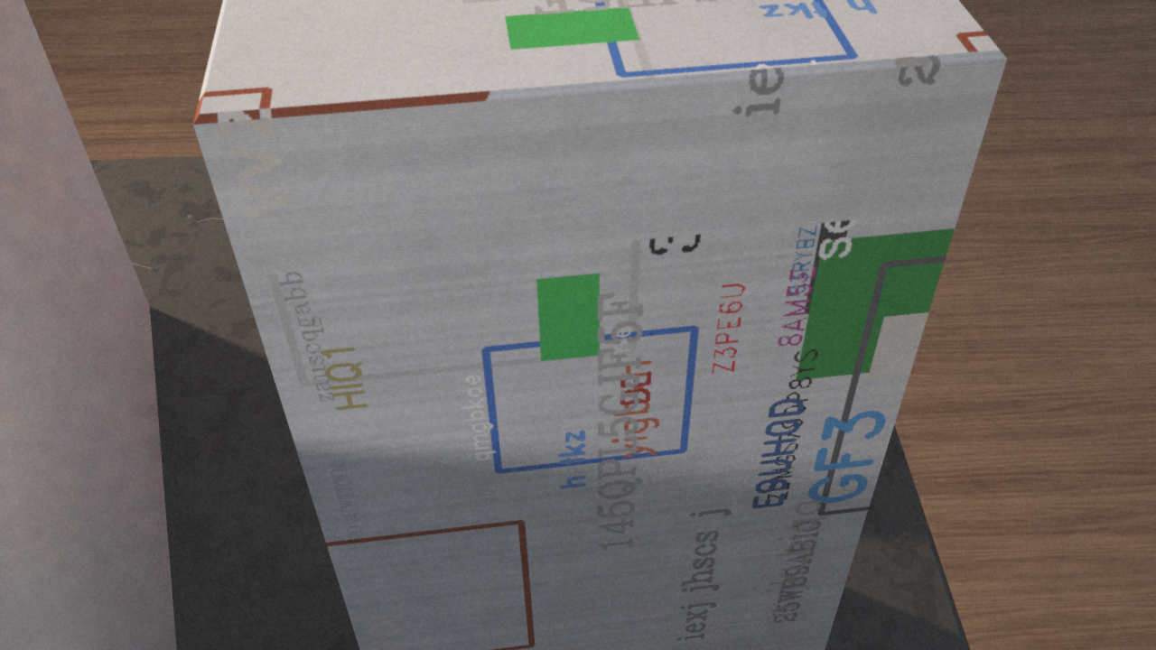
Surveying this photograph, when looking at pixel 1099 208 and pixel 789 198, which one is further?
pixel 1099 208

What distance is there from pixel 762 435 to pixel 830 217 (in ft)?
0.147

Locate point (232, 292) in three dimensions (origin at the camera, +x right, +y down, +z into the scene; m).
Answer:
(-0.113, -0.011, 0.342)

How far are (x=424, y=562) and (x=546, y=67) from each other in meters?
0.096

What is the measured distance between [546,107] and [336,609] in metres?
0.176

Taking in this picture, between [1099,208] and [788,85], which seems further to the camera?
[1099,208]

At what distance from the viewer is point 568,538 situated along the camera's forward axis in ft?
0.598

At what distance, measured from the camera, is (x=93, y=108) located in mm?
1813

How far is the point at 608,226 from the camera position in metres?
0.135

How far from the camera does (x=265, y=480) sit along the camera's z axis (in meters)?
0.286

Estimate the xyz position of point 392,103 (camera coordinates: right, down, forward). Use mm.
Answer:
(-21, -25, 118)

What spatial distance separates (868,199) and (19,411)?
0.142 m

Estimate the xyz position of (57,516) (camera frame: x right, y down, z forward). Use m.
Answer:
(-0.091, 0.034, 0.183)

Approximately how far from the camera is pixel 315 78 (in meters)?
0.122

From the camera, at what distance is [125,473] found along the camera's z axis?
243mm

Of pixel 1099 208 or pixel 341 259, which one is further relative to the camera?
pixel 1099 208

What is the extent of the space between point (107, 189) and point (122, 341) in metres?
0.128

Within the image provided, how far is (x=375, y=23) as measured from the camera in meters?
0.131

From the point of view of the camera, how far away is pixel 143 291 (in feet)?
1.091

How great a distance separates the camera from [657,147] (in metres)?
0.127

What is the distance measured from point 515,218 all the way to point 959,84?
0.186 feet
